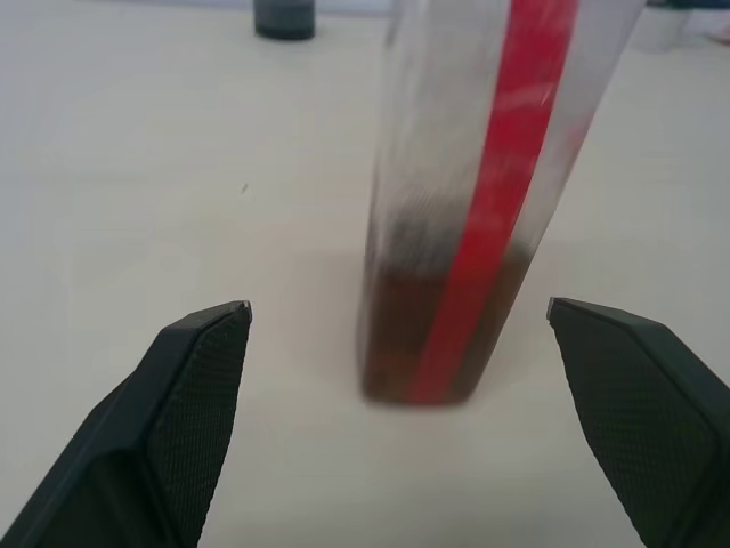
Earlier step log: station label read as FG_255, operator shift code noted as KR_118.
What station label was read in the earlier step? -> The station label was read as FG_255.
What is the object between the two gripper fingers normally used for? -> Holding a drink
Estimate the distance that separates the point at (574, 65) and the spot @ (480, 206). Report lengths in cm. Return JSON. -> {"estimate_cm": 3.5}
What depth does the camera see the spot @ (480, 206) at (cm)? Return JSON. -> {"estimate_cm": 11.0}
how far away is the point at (419, 188) from the point at (478, 295)
Report lengths in cm. Return JSON. -> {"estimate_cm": 3.7}
At what distance from the camera does the point at (667, 517) appear (cm)? Return JSON. -> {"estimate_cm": 6.6}
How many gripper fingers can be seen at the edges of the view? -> There are two gripper fingers in view.
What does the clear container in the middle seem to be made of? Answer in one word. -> Plastic
